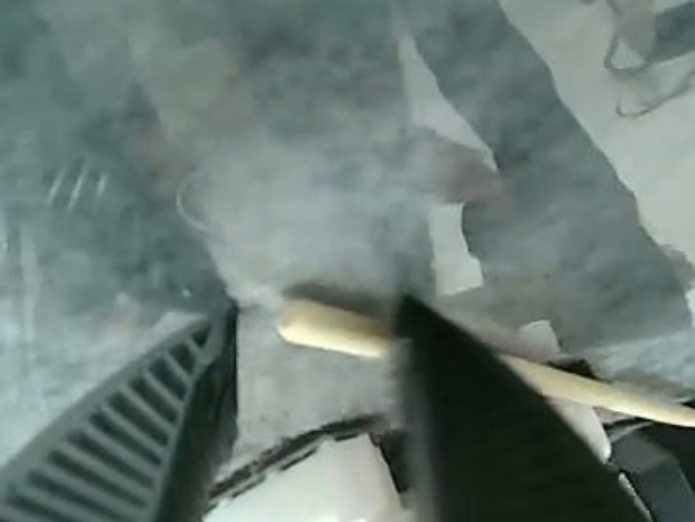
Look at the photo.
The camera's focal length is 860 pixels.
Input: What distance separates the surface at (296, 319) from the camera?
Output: 128 millimetres.
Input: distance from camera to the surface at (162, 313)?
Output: 116 millimetres.
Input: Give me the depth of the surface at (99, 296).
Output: 107 millimetres.
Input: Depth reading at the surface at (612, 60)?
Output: 93 millimetres.
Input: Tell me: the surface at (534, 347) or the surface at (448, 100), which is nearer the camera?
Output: The surface at (448, 100).
